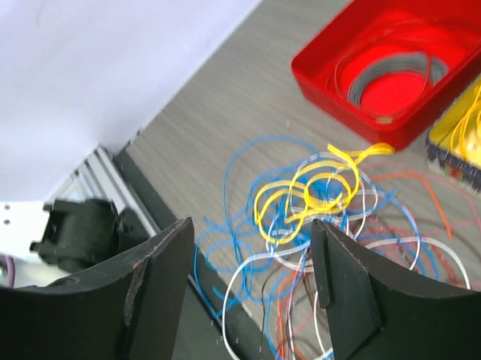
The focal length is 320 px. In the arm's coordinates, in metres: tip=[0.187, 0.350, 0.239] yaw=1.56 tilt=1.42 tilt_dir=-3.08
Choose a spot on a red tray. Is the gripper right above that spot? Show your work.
Red tray: pixel (462, 32)
Spot straight below the gripper: (351, 306)
Error right in the image ≈ 0.185 m
Error up in the image ≈ 0.301 m
Image right, in the arm's axes = (cos(yaw), sin(yaw)) = (cos(1.56), sin(1.56)) = (0.011, 1.000)
Image up, in the arm's axes = (-sin(yaw), cos(yaw)) = (-1.000, 0.011)
Move = error right * image right + error up * image up = 0.185 * (0.011, 1.000) + 0.301 * (-1.000, 0.011) = (-0.299, 0.188) m
Goal = tip + move = (0.187, 0.350) + (-0.299, 0.188) = (-0.112, 0.538) m
Length of the move = sqrt((-0.299)^2 + 0.188^2) = 0.353 m
Lined up (within 0.02 m)? 0.353 >= 0.02, so no
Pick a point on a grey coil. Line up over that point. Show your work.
Grey coil: pixel (414, 62)
Spot straight below the gripper: (351, 306)
Error right in the image ≈ 0.126 m
Error up in the image ≈ 0.281 m
Image right, in the arm's axes = (cos(yaw), sin(yaw)) = (cos(1.56), sin(1.56)) = (0.011, 1.000)
Image up, in the arm's axes = (-sin(yaw), cos(yaw)) = (-1.000, 0.011)
Move = error right * image right + error up * image up = 0.126 * (0.011, 1.000) + 0.281 * (-1.000, 0.011) = (-0.280, 0.129) m
Goal = tip + move = (0.187, 0.350) + (-0.280, 0.129) = (-0.093, 0.479) m
Length of the move = sqrt((-0.280)^2 + 0.129^2) = 0.308 m
Already lined up (within 0.02 m)? 0.308 >= 0.02, so no
